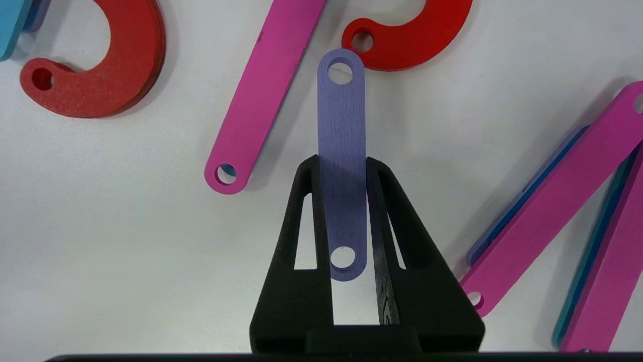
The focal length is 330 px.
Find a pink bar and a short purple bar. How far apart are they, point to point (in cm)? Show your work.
Pink bar: at (266, 90), depth: about 13.7 cm
Short purple bar: at (341, 120), depth: about 12.3 cm
Offset across the image: about 3.4 cm
Depth offset = 13.7 - 12.3 = 1.4 cm
Total distance = sqrt(offset across the image^2 + depth offset^2) = sqrt(3.4^2 + 1.4^2) = 3.7 cm
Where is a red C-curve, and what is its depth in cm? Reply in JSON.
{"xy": [412, 40], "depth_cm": 13.8}
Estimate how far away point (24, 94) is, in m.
0.148
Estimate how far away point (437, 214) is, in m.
0.156
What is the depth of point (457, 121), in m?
0.150
